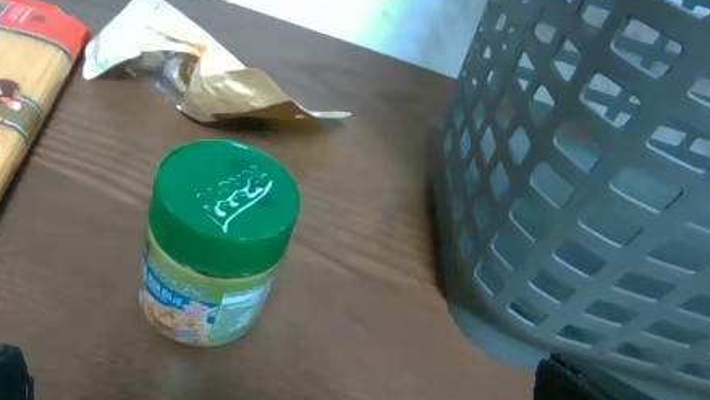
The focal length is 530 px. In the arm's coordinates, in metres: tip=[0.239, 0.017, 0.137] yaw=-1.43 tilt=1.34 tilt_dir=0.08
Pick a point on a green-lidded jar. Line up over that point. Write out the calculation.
Green-lidded jar: pixel (220, 245)
Spot straight below the gripper: below the picture
Offset right in the picture ≈ -0.006 m
Offset up in the picture ≈ 0.097 m
Picture right, in the arm's axes = (cos(yaw), sin(yaw)) = (cos(-1.43), sin(-1.43)) = (0.140, -0.990)
Picture up, in the arm's axes = (-sin(yaw), cos(yaw)) = (0.990, 0.140)
Move = offset right × picture right + offset up × picture up = -0.006 × (0.140, -0.990) + 0.097 × (0.990, 0.140) = (0.095, 0.020) m
Target = tip + move = (0.239, 0.017) + (0.095, 0.020) = (0.334, 0.037) m
Distance to move = √(0.095² + 0.020²) = 0.097 m
Lined up to begin with (within 0.02 m)? 0.097 ≥ 0.02, so no
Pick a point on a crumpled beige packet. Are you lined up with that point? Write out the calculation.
Crumpled beige packet: pixel (188, 60)
Spot straight below the gripper: below the picture
Offset right in the picture ≈ -0.046 m
Offset up in the picture ≈ 0.324 m
Picture right, in the arm's axes = (cos(yaw), sin(yaw)) = (cos(-1.43), sin(-1.43)) = (0.140, -0.990)
Picture up, in the arm's axes = (-sin(yaw), cos(yaw)) = (0.990, 0.140)
Move = offset right × picture right + offset up × picture up = -0.046 × (0.140, -0.990) + 0.324 × (0.990, 0.140) = (0.314, 0.091) m
Target = tip + move = (0.239, 0.017) + (0.314, 0.091) = (0.553, 0.108) m
Distance to move = √(0.314² + 0.091²) = 0.327 m
Lined up (within 0.02 m)? 0.327 ≥ 0.02, so no
